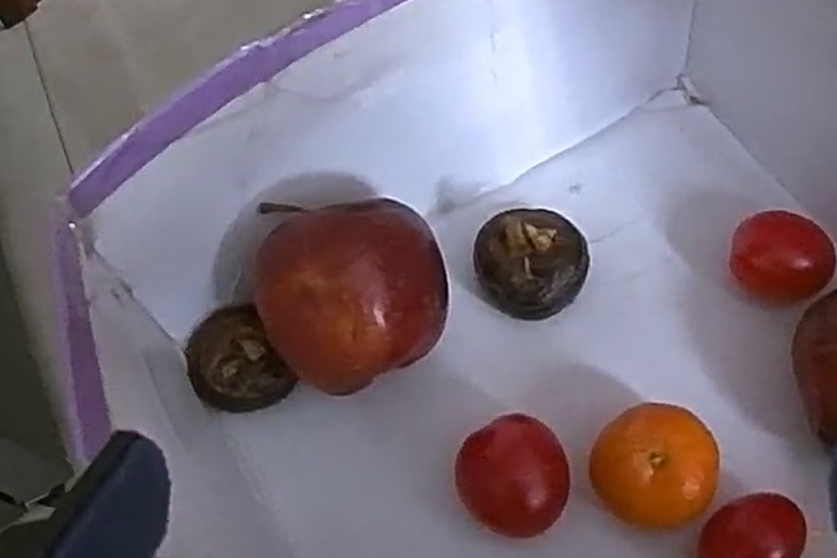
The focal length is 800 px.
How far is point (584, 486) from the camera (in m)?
0.256
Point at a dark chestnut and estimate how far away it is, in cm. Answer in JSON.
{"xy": [531, 257], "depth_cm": 27.7}
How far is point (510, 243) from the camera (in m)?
0.280
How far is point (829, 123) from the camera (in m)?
0.273
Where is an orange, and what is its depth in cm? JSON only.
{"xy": [653, 463], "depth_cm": 23.2}
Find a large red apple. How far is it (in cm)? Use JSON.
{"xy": [350, 280], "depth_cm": 23.4}
